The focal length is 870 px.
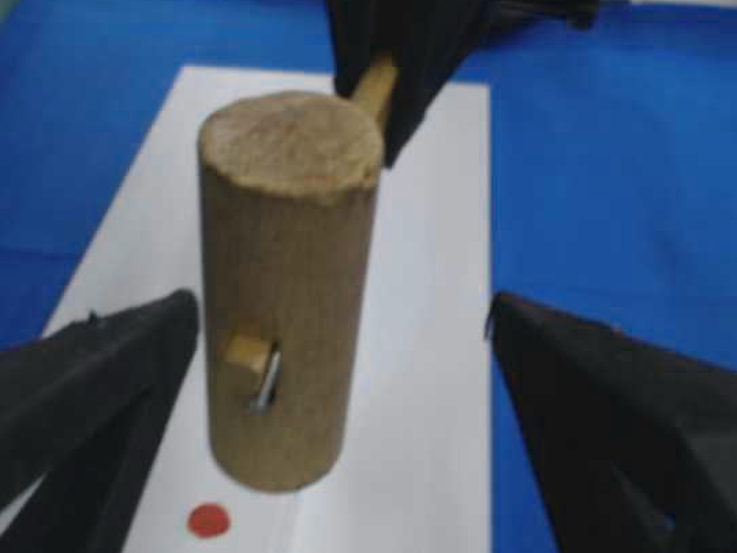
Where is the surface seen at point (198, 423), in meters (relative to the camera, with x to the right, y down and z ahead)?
(-0.074, 0.064, 0.374)

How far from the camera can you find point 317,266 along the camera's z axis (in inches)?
7.03

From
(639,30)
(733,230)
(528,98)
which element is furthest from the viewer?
(639,30)

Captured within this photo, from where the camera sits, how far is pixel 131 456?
13.6cm

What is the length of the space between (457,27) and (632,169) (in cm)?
33.0

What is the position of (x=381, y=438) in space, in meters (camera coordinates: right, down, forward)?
(0.006, 0.074, 0.394)

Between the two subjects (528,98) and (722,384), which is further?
(528,98)

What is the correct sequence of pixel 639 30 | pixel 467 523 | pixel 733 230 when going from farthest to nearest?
pixel 639 30 → pixel 733 230 → pixel 467 523

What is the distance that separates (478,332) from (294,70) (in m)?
0.291

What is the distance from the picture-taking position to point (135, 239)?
495mm

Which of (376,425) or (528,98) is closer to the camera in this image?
(376,425)

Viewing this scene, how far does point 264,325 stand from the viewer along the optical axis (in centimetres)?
18.5

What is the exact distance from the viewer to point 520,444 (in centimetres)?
39.7

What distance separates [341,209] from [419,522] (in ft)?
0.734

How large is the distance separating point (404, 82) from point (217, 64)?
1.386 ft

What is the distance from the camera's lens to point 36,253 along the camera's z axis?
1.591ft

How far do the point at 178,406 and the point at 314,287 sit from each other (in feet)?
0.720

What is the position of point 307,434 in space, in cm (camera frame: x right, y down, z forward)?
(-1.4, 3.8, 20.6)

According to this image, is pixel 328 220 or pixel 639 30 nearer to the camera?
pixel 328 220

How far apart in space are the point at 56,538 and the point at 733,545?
90 millimetres

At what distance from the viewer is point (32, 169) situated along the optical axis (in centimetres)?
54.4

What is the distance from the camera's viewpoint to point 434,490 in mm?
374

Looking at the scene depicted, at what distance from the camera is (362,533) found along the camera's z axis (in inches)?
14.07
